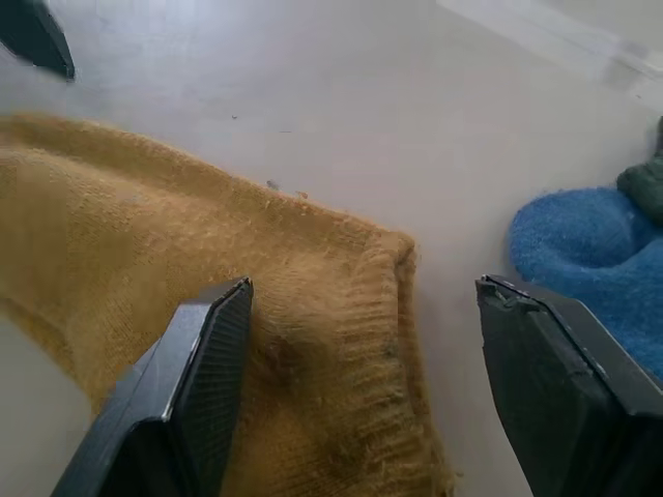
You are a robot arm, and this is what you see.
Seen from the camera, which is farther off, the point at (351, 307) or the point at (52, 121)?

point at (52, 121)

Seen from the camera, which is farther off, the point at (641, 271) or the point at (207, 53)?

point at (207, 53)

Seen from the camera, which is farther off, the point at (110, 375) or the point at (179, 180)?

point at (179, 180)

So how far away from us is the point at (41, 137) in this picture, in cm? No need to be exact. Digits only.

15

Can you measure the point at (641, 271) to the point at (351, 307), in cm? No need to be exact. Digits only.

8

